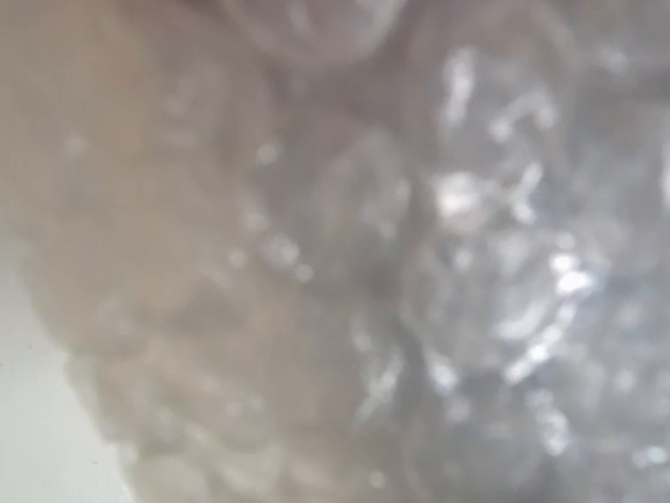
| depth to the surface at (105, 439) | 17.2 cm |
| measured distance the surface at (54, 455) to the surface at (118, 453) | 1.7 cm |
| depth of the surface at (49, 492) | 18.2 cm |
